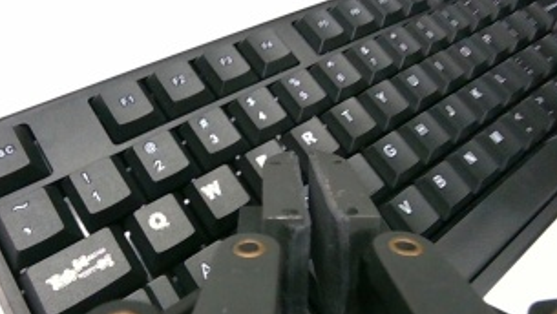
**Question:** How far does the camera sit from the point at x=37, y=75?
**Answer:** 147 millimetres

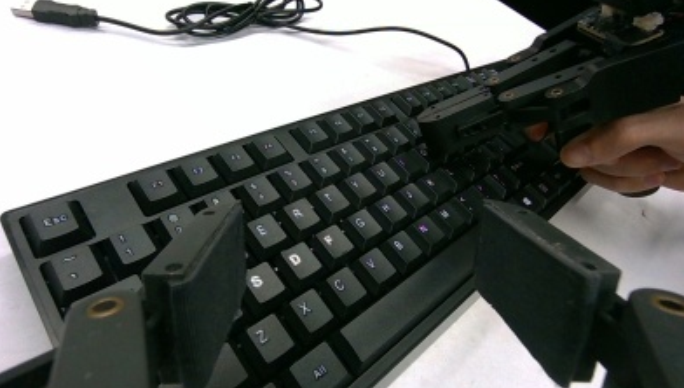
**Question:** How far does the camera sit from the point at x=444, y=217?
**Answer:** 199 millimetres

